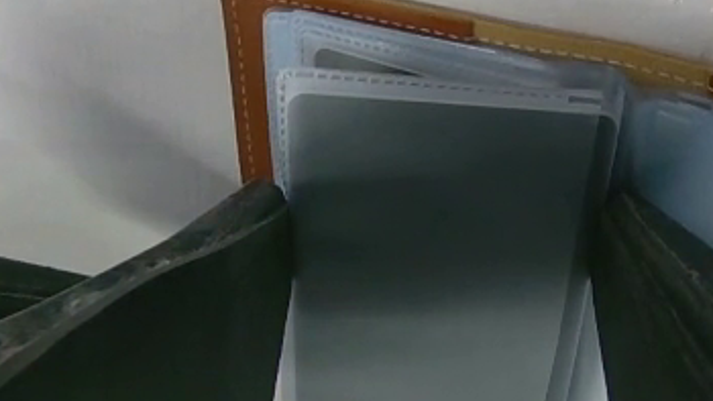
Please report the distance between the fingertips and the plain grey card @ (436, 212). (in centimeters) Number only.
0.9
